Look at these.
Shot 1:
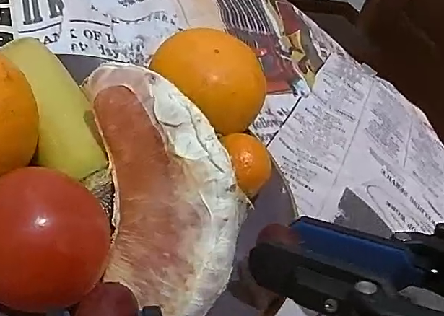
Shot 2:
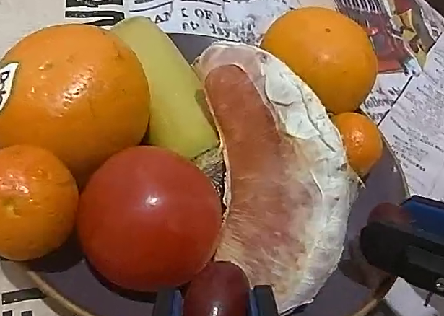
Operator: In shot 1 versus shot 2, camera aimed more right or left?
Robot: right
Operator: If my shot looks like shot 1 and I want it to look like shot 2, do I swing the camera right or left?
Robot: left
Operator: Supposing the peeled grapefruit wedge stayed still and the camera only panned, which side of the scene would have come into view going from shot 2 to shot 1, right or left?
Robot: right
